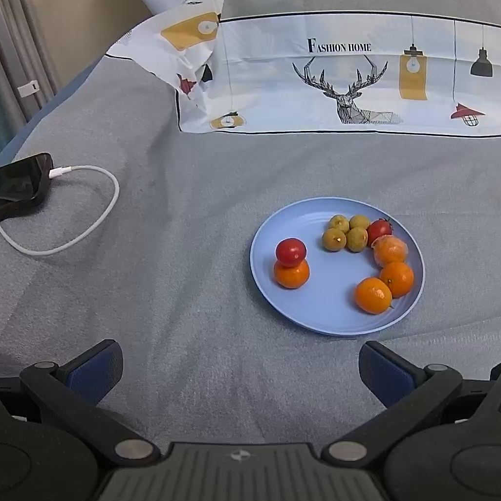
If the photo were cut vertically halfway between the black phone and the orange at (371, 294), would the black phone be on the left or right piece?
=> left
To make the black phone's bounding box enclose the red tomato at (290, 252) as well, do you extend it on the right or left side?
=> right
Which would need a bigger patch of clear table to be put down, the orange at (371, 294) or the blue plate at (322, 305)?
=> the blue plate
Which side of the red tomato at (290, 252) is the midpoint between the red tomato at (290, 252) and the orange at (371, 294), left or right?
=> right
